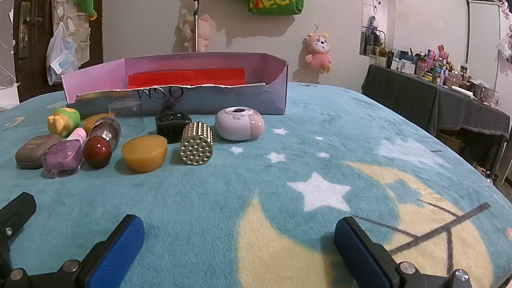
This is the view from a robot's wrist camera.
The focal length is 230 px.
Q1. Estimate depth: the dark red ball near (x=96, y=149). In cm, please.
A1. 16 centimetres.

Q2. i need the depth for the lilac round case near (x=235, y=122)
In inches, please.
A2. 8 inches.

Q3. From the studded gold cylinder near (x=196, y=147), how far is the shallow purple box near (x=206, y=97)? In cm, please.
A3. 11 centimetres.

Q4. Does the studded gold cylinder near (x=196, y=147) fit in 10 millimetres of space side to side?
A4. Nope.

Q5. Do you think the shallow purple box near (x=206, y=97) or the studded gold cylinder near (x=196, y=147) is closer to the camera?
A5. The studded gold cylinder.

